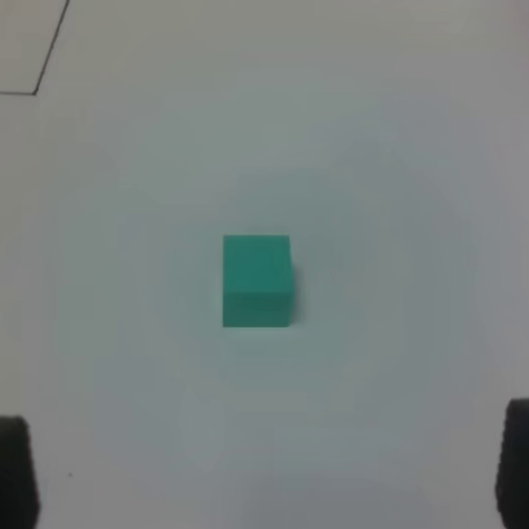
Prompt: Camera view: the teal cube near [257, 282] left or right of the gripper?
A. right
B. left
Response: A.

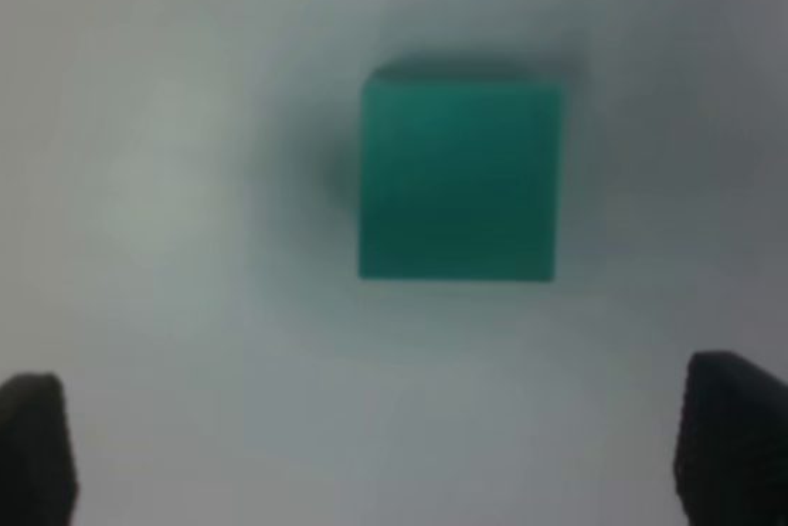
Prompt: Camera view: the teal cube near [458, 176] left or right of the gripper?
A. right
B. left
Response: A.

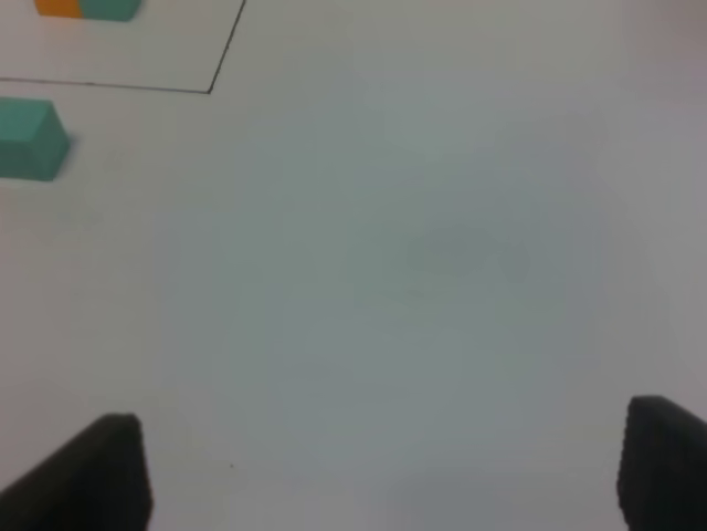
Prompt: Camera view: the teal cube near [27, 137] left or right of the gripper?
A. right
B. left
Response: B.

